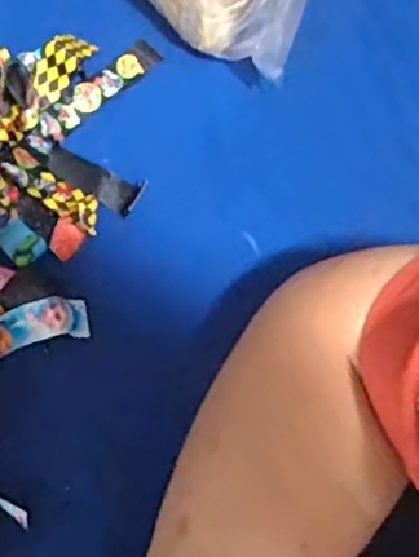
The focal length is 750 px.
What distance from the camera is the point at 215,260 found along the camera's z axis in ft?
1.36

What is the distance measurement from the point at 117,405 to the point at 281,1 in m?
0.23

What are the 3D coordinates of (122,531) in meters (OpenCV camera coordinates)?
(-0.045, 0.128, 0.378)

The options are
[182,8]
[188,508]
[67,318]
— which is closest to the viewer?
[188,508]

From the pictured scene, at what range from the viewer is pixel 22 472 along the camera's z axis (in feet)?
1.21

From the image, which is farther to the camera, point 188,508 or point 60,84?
point 60,84

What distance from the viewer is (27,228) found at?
1.314ft

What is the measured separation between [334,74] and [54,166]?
0.576 feet

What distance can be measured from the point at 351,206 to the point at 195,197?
3.38 inches

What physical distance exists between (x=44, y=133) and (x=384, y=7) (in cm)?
22.2

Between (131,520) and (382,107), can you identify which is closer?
(131,520)

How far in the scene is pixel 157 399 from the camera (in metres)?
0.40

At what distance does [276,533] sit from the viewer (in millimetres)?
304

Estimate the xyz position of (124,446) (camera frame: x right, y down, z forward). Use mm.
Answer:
(-45, 88, 390)

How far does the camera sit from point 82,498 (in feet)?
1.24

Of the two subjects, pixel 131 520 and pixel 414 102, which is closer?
pixel 131 520

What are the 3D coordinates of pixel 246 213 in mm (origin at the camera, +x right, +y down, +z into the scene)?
(19, -36, 421)

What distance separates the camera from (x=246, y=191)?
0.43m

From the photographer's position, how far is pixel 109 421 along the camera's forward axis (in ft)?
1.28

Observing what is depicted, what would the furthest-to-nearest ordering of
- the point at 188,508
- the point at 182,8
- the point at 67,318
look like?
1. the point at 182,8
2. the point at 67,318
3. the point at 188,508

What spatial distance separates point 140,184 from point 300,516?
20.1 centimetres

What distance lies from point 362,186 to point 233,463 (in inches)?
7.59

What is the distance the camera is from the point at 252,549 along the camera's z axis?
0.30 metres
